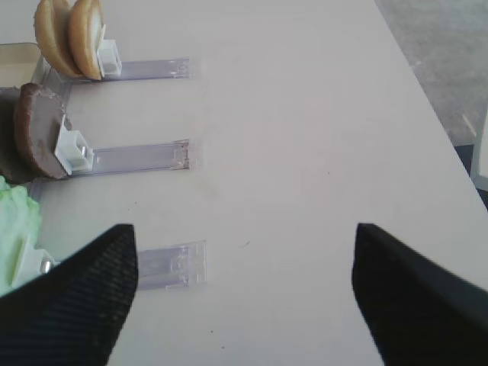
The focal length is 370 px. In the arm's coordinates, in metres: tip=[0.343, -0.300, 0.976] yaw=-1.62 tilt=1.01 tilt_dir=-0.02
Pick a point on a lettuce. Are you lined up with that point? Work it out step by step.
Lettuce: pixel (17, 228)
Going straight down, the gripper lands at: (252, 362)
Error right in the picture ≈ -0.178 m
Error up in the picture ≈ 0.083 m
Picture right, in the arm's axes = (cos(yaw), sin(yaw)) = (cos(-1.62), sin(-1.62)) = (-0.049, -0.999)
Picture up, in the arm's axes = (-sin(yaw), cos(yaw)) = (0.999, -0.049)
Move = error right × picture right + error up × picture up = -0.178 × (-0.049, -0.999) + 0.083 × (0.999, -0.049) = (0.092, 0.174) m
New position = tip + move = (0.343, -0.300) + (0.092, 0.174) = (0.435, -0.126) m
Distance to move = √(0.092² + 0.174²) = 0.197 m
Lined up (within 0.02 m)? 0.197 ≥ 0.02, so no
